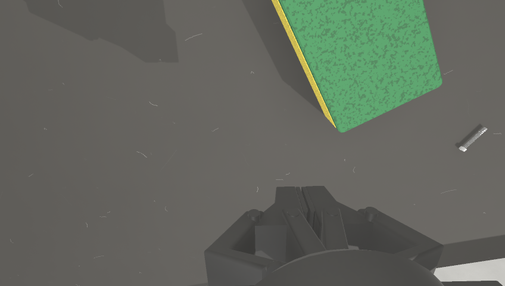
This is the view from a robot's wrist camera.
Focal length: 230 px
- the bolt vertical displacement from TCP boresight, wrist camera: up by 0.4 centimeters
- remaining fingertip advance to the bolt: 7.9 centimeters
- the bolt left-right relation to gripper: right
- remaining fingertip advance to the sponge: 4.7 centimeters
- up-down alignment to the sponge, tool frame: up by 6.8 centimeters
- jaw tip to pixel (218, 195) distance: 12.0 centimeters
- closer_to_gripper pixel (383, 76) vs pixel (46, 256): pixel (383, 76)
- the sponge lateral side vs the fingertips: right
